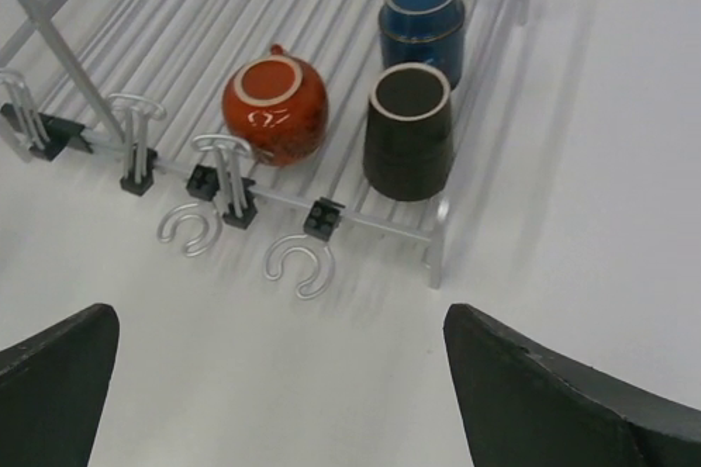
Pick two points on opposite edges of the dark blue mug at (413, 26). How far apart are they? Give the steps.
Real span ~ 6.2 cm
Endpoints: (380, 25), (465, 30)
Span in the image = sqrt((465 - 380)**2 + (30 - 25)**2) = 85 px
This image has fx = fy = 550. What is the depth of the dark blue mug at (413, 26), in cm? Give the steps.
Depth = focal length * real span / span in the image = 550 * 6.2 / 85 = 40.1 cm
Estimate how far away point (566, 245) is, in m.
0.41
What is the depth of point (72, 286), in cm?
46.8
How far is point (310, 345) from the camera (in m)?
0.41
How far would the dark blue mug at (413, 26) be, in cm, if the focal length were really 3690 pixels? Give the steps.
Depth = focal length * real span / span in the image = 3690 * 6.2 / 85 = 269.2 cm
